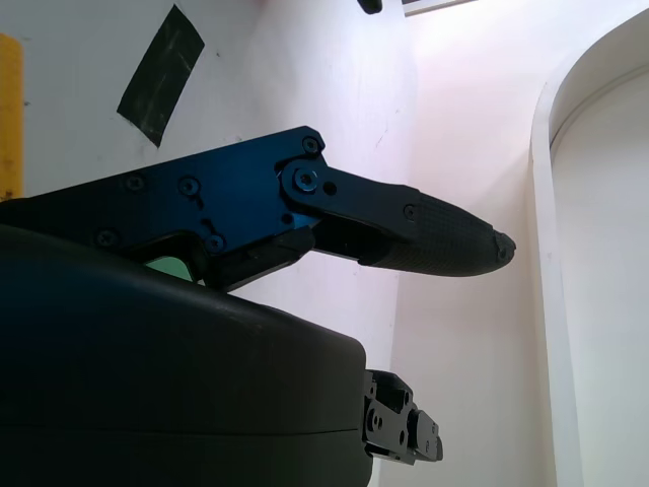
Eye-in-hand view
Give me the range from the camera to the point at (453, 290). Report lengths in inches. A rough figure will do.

The point at (453, 290) sits about 26 in away.

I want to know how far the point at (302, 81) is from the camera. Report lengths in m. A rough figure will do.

Approximately 0.38 m.

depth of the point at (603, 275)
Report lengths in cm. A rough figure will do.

Roughly 64 cm from the viewpoint.

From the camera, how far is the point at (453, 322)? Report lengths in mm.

About 649 mm.

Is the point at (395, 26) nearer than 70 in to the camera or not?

yes

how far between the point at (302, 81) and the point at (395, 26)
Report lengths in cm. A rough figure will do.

About 39 cm, straight-line.

